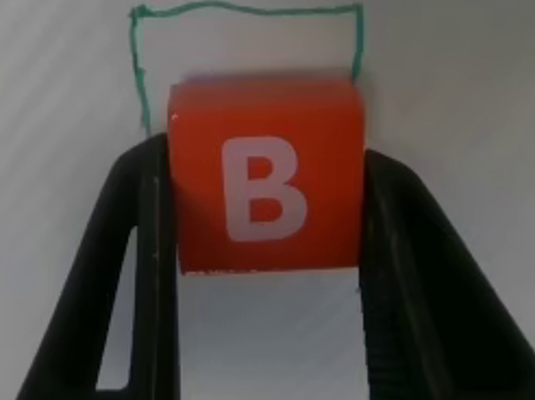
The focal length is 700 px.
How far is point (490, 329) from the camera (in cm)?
8.7
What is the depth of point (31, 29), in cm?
12.1
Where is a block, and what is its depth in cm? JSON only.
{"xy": [264, 131], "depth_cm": 10.7}
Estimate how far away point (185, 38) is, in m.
0.122
